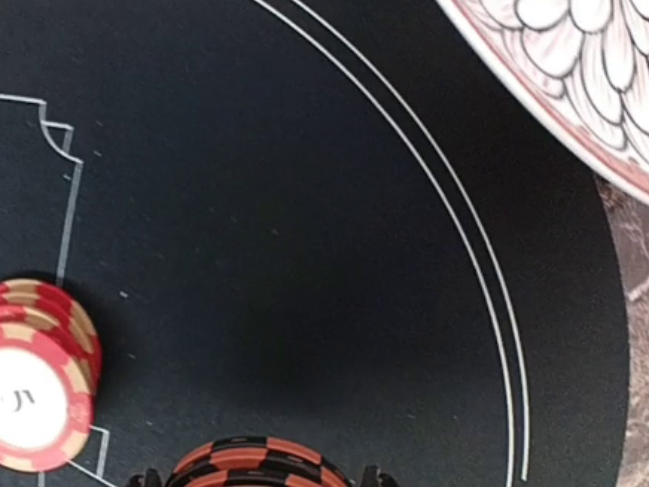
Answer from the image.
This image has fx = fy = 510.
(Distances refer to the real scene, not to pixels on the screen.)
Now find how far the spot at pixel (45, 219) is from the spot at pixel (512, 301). roughly 134 millimetres
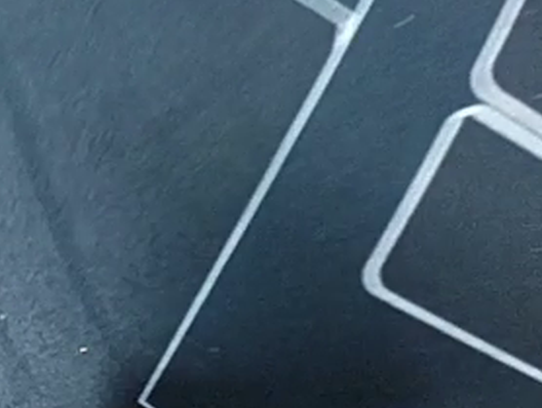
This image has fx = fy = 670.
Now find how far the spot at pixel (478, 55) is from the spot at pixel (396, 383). roughly 54 millimetres
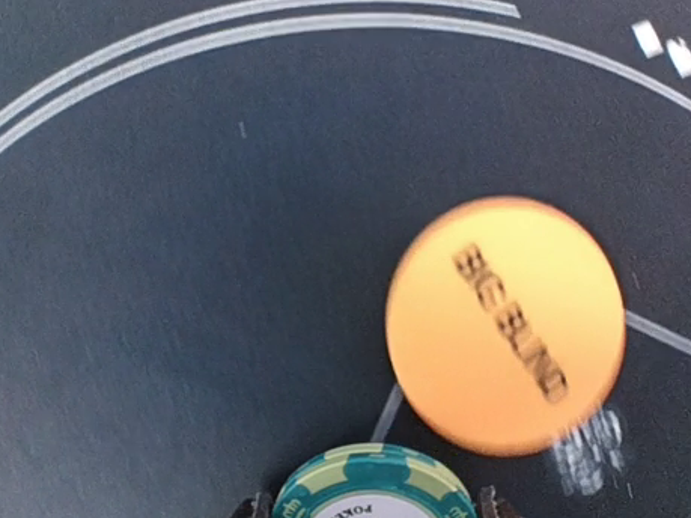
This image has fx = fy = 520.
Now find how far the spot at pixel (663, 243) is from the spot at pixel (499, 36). roughly 60 millimetres
